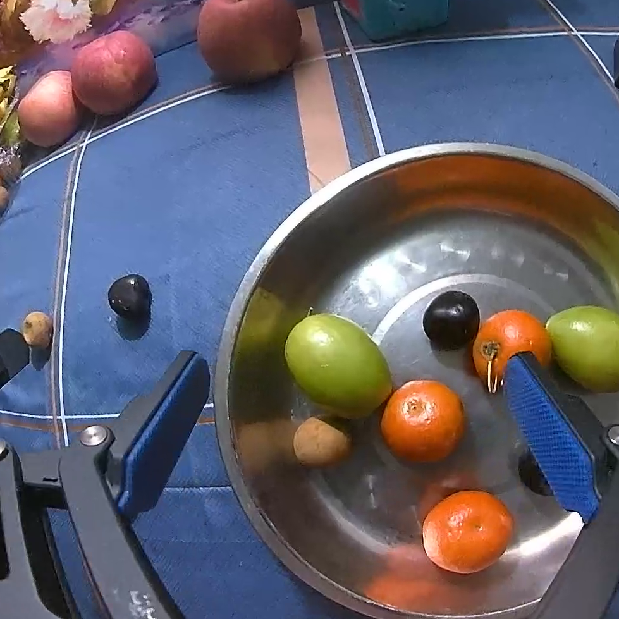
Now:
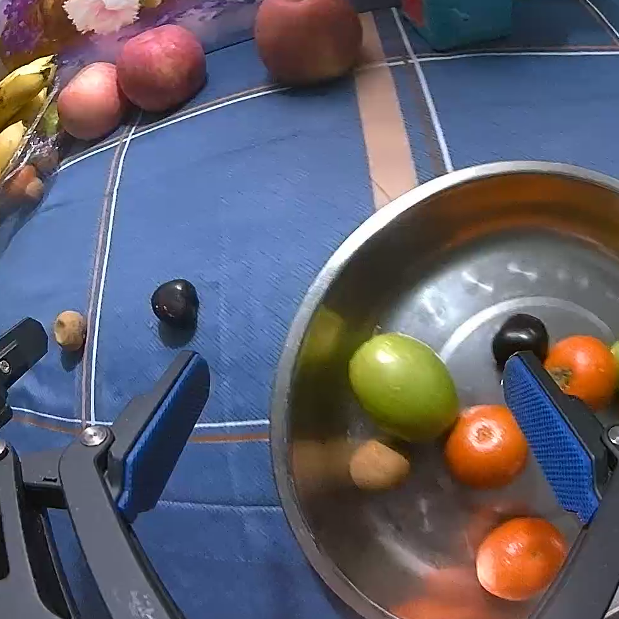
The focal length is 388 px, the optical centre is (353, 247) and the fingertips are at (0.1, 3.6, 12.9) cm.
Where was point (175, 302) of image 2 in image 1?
[129, 296]
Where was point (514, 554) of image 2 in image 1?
[456, 526]
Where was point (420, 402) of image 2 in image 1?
[350, 378]
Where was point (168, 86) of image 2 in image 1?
[120, 91]
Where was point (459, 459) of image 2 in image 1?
[394, 433]
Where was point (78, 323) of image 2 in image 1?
[44, 323]
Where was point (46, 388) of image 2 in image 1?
[19, 388]
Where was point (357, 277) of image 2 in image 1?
[290, 262]
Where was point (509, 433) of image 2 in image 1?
[441, 406]
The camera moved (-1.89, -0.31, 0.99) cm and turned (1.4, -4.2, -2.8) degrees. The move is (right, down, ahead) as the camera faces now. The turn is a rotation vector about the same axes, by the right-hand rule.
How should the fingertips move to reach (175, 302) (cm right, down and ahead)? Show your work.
Same point in image 1: (129, 296)
Lens distortion: too large to triangulate
Depth ≈ 19.4 cm
Right of the camera ≈ -9.7 cm
Down from the camera ≈ 3.0 cm
From the fingertips = (right, down, depth) − fingertips = (-9.7, 3.0, 19.4) − (0.1, 3.6, 12.9) = (-9.8, -0.6, 6.5) cm
If I closed now, would that point be between the fingertips? no
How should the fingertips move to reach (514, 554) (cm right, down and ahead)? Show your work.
Same point in image 1: (456, 526)
Lens distortion: too large to triangulate
Depth ≈ 10.9 cm
Right of the camera ≈ 6.5 cm
Down from the camera ≈ 12.3 cm
From the fingertips = (right, down, depth) − fingertips = (6.5, 12.3, 10.9) − (0.1, 3.6, 12.9) = (6.4, 8.7, -2.0) cm
If I closed now, would that point be between the fingertips? no
